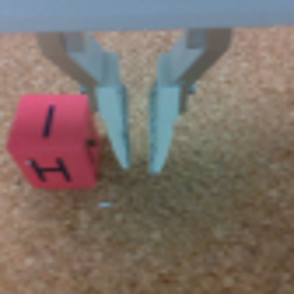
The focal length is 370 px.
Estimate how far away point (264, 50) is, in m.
0.247
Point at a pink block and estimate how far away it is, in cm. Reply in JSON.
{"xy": [54, 141], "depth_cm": 16.7}
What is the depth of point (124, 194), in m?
0.191
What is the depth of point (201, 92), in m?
0.229
